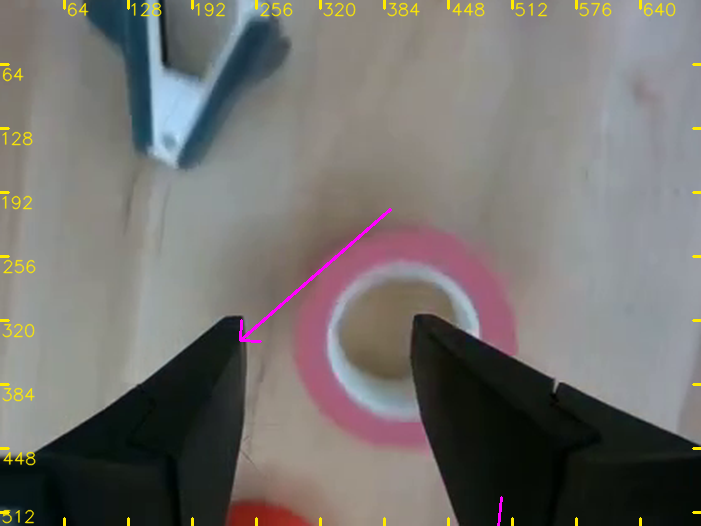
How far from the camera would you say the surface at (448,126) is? About 17.2 centimetres
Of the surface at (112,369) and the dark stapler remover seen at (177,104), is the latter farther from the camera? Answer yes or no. No
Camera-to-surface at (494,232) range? About 17.6 centimetres
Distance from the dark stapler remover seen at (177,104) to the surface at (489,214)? About 10.0 centimetres
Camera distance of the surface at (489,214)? About 17.5 centimetres
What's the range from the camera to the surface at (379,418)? About 15.6 centimetres
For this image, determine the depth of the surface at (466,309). About 15.4 centimetres
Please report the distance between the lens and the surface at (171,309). About 17.5 centimetres
